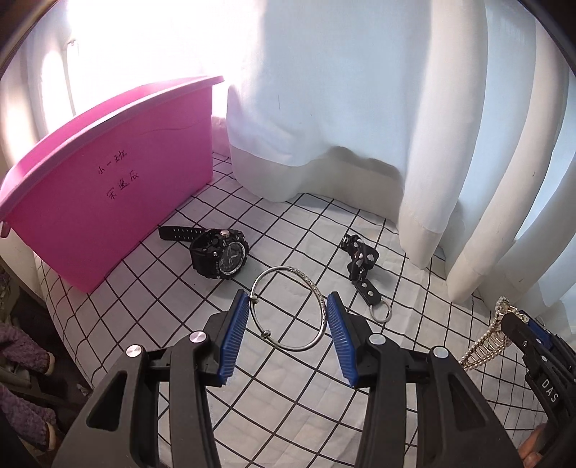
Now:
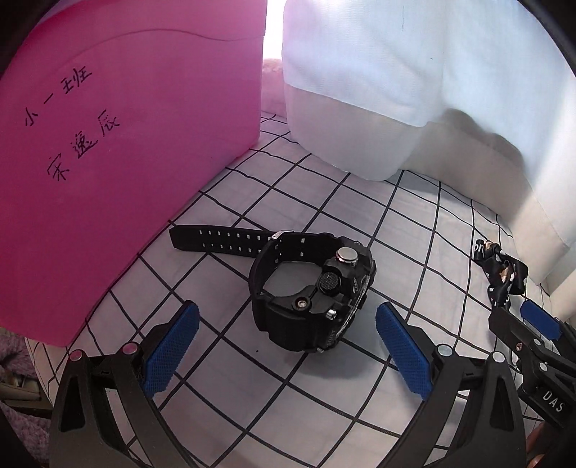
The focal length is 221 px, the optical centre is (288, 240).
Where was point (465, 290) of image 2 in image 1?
[325, 264]
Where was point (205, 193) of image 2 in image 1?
[178, 211]
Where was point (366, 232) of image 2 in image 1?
[260, 231]
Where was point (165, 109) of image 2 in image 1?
[158, 168]
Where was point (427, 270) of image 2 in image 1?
[295, 251]
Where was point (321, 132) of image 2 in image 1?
[246, 173]
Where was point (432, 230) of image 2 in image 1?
[307, 230]
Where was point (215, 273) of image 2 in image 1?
[180, 250]
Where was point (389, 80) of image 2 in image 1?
[275, 141]
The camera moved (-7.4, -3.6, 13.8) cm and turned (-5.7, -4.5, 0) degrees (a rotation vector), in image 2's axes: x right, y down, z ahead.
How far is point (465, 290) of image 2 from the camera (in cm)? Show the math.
In image 1: (325, 264)
Lens distortion: too large to triangulate
Depth by eye ~ 13.1 cm
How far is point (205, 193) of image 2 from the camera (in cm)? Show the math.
In image 1: (178, 211)
Lens distortion: too large to triangulate
Depth by eye ~ 18.4 cm
